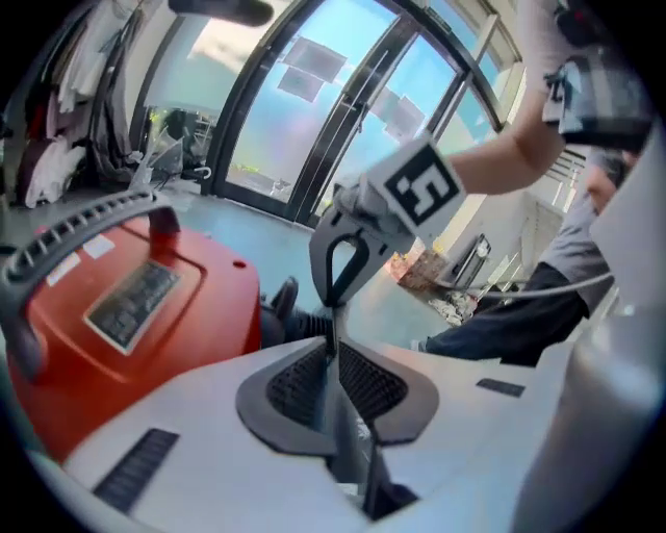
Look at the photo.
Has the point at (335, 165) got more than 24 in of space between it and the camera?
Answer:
yes
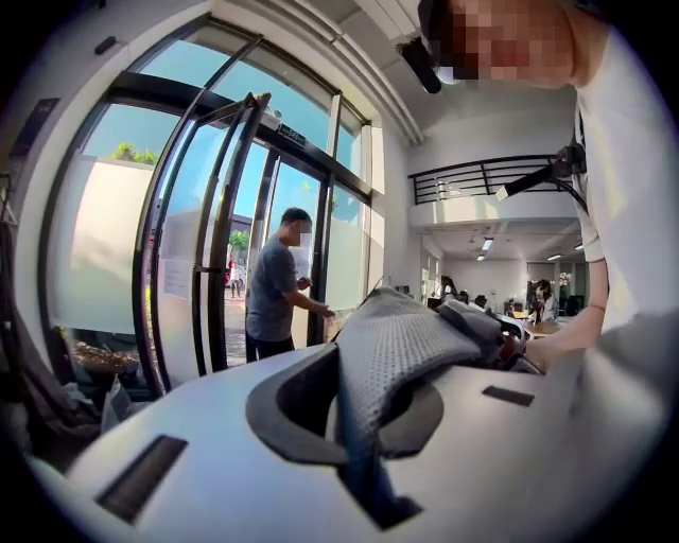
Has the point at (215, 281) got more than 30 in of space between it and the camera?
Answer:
yes
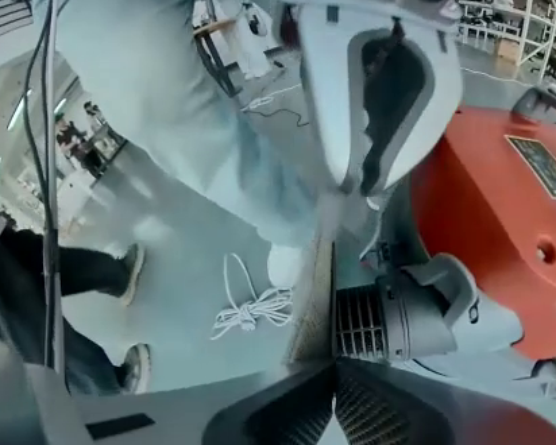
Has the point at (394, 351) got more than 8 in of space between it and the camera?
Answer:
no
